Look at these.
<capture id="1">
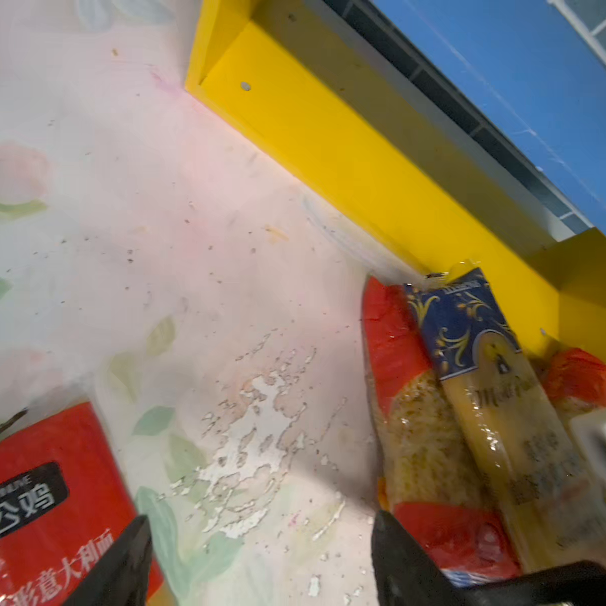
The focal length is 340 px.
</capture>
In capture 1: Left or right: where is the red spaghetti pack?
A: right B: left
B
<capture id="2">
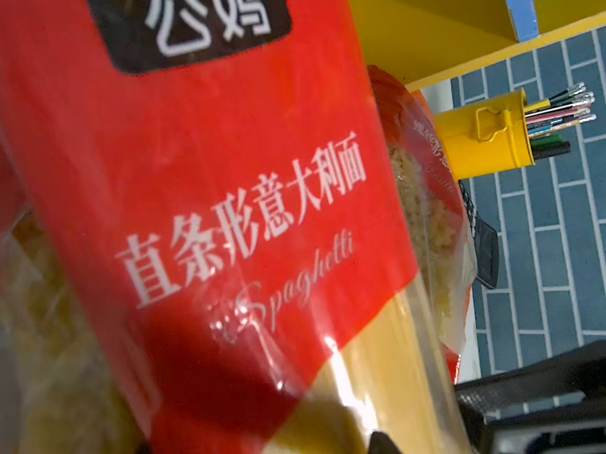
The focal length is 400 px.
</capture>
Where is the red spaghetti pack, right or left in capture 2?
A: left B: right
A
